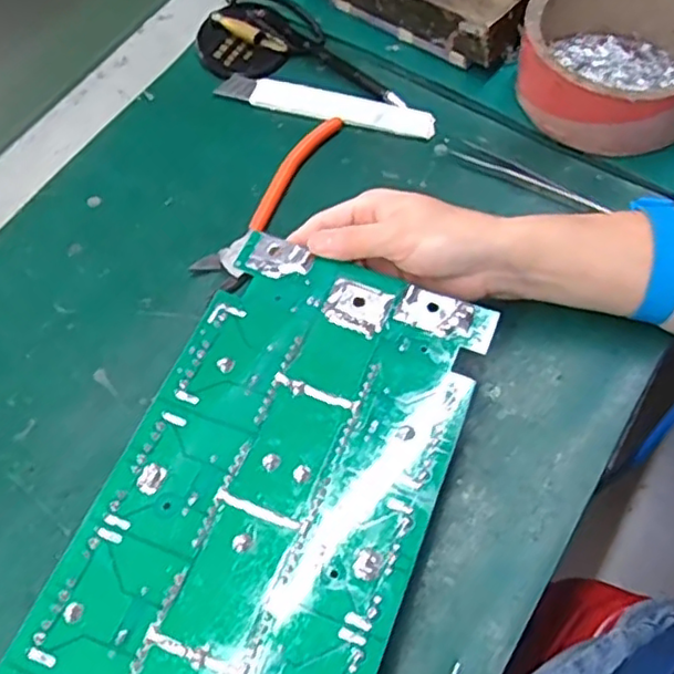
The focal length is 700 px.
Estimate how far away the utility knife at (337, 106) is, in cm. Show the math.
Edge pixels: (220, 84), (435, 128)
Actual span across the view ≈ 15.1 cm
Apparent span = √((435 − 220)² + (128 − 84)²) = 219 px
Depth = focal length × actual span / apparent span = 700 × 15.1 / 219 = 48.3 cm
